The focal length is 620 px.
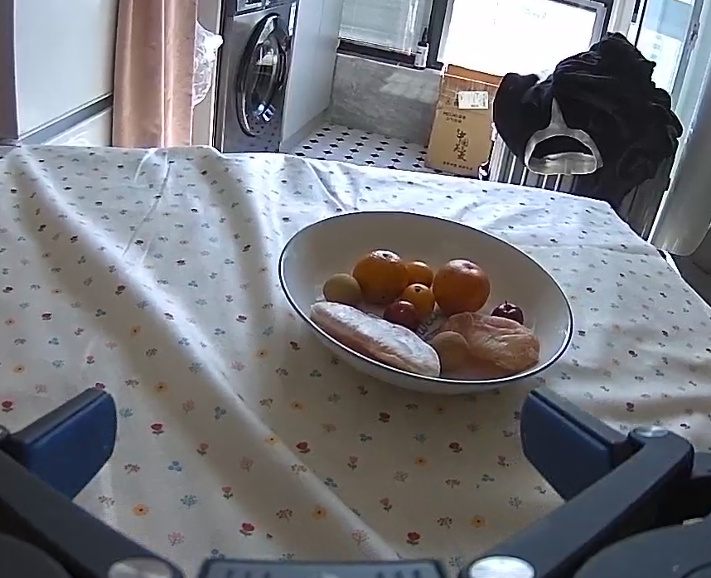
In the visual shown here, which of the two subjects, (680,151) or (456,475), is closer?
(456,475)

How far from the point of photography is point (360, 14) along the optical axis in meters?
2.869

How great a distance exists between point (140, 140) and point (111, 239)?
96.9 cm

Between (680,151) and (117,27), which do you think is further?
(680,151)

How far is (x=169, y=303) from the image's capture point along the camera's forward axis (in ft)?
1.345

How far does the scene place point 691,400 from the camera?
41.2 centimetres

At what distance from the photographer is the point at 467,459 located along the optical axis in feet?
1.129

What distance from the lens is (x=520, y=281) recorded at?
468 millimetres

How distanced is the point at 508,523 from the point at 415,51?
2916mm

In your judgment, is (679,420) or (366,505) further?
(679,420)

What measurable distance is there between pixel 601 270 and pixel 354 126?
2635 millimetres

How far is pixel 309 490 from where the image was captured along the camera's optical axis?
29.7cm

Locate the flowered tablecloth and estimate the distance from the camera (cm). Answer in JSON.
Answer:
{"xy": [80, 275], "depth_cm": 41.7}

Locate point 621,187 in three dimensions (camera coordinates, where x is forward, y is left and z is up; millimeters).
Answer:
(1299, -607, 223)

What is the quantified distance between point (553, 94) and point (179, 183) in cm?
104.4

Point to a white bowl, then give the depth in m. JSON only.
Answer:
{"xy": [544, 292], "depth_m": 0.449}

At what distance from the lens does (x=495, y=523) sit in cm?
30.5

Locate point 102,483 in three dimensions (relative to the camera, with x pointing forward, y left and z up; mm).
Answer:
(284, 127, -100)

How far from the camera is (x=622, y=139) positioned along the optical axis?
1.253 meters
